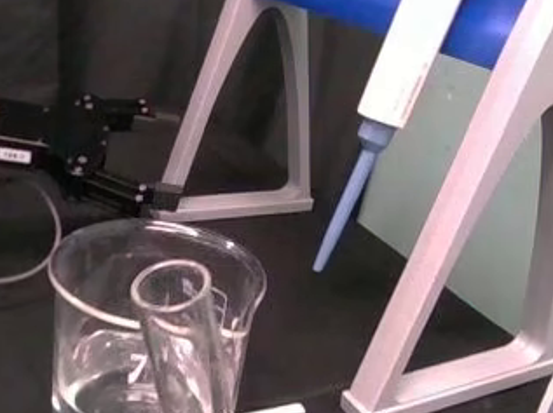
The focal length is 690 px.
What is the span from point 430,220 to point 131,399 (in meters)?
0.19

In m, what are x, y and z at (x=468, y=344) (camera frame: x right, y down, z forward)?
(0.140, 0.102, 0.526)

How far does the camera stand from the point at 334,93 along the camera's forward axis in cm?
102.3

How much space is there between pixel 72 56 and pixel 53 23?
0.05 metres

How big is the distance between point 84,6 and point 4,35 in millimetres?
108

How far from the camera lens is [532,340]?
0.48m

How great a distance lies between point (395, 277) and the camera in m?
0.60

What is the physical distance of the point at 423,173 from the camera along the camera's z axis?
1015 mm

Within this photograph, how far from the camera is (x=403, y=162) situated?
41.02 inches

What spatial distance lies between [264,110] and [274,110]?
0.054 feet

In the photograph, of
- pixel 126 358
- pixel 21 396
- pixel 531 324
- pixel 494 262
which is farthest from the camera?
pixel 494 262

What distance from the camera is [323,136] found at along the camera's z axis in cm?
105.0

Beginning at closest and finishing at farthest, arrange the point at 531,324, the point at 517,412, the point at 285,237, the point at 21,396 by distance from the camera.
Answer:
the point at 21,396 < the point at 517,412 < the point at 531,324 < the point at 285,237

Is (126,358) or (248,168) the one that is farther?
(248,168)

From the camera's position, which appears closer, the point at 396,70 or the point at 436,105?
the point at 396,70

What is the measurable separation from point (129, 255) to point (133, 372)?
0.08m

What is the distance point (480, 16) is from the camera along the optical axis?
15.22 inches

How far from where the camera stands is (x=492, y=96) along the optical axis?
36.3 centimetres

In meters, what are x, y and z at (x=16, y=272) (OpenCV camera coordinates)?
(-0.191, 0.049, 0.485)

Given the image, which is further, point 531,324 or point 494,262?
point 494,262

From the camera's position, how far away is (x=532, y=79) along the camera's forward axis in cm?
35.2

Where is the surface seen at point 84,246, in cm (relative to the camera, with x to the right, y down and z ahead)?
(-8.9, 1.9, 31.0)

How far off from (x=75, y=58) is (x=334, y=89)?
1.224 feet
